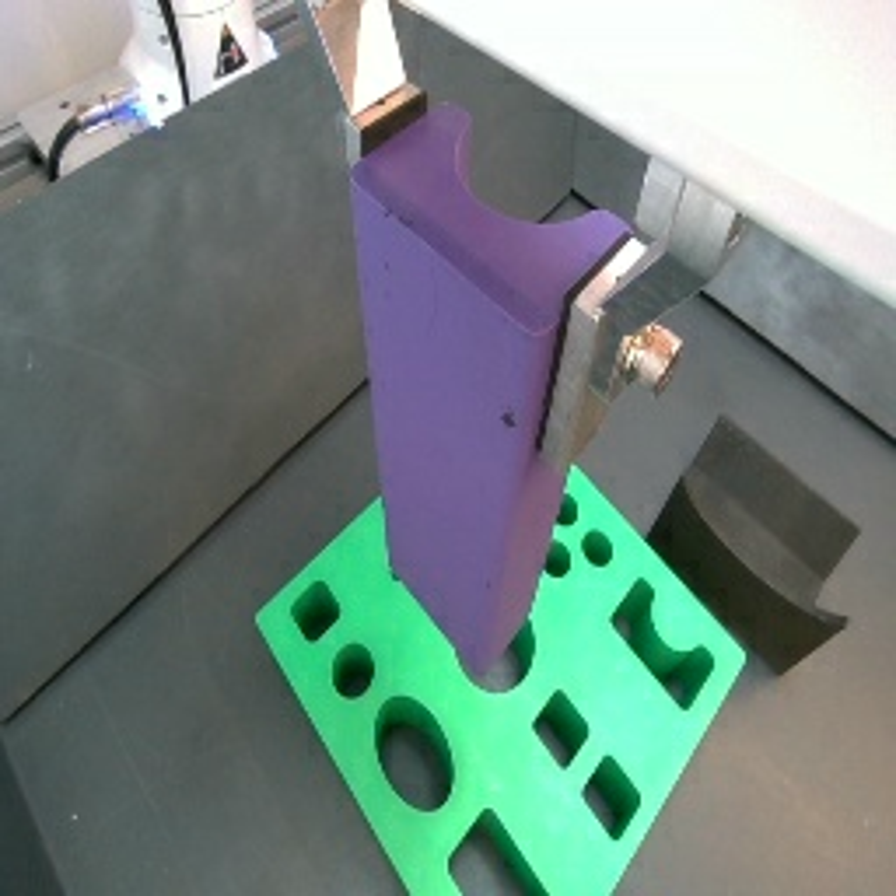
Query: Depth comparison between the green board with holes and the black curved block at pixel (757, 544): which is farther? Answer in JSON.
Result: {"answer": "black curved block"}
